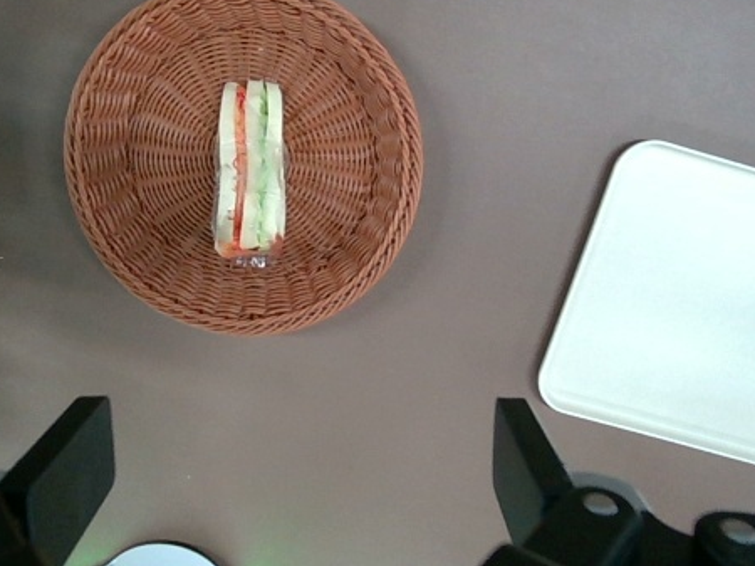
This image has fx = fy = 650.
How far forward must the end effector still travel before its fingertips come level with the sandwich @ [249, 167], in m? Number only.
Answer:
0.339
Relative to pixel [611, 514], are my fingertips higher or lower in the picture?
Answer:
higher
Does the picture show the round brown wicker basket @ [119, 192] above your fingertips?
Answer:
yes
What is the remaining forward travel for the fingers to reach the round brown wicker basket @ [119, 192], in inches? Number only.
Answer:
16.0
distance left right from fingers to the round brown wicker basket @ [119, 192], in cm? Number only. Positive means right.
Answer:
-19.2
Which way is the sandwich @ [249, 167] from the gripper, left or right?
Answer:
left
